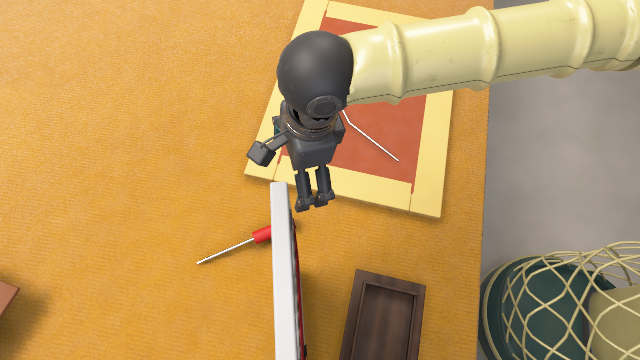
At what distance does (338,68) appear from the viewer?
34.1cm

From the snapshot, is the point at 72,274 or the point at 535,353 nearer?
the point at 72,274

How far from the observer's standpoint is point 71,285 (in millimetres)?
895

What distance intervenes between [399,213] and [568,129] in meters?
1.590

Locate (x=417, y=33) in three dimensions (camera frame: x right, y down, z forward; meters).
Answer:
(0.094, -0.141, 0.348)

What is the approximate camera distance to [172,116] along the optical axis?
1100 mm

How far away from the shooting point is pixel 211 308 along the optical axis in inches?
34.72

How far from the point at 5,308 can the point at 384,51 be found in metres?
0.953

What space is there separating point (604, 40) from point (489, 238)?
1.552 meters

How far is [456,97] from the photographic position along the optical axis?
3.798 feet

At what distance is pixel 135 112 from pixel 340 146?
2.072 feet

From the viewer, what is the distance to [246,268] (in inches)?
36.33

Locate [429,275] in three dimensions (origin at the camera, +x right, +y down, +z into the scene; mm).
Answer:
(280, 244, 928)

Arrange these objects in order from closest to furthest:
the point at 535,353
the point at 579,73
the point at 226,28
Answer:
the point at 226,28 < the point at 535,353 < the point at 579,73

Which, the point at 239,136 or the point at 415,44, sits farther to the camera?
the point at 239,136

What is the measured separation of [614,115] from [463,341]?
1.939 meters

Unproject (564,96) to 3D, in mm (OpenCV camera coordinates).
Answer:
(1419, -485, 2105)

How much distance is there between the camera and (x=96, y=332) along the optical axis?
0.854 meters

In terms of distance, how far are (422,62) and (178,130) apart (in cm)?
90.0

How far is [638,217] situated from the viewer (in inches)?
71.37

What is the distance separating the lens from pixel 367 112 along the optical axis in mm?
1099

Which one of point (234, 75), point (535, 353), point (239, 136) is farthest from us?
point (535, 353)
